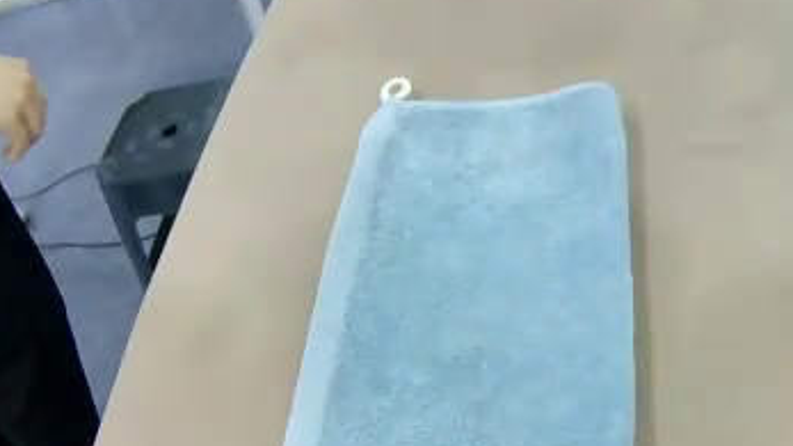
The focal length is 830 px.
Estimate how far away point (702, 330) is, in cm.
43.6
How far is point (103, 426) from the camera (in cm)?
43.8
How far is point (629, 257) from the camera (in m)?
0.465
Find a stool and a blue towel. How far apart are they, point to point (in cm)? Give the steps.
Stool: at (149, 158), depth ≈ 134.2 cm
Blue towel: at (460, 437), depth ≈ 40.9 cm
Gap across the image ≈ 71.7 cm
Depth gap = 134.2 − 40.9 = 93.3 cm
Total distance = √(gap across the image² + depth gap²) = √(71.7² + 93.3²) = 117.7 cm
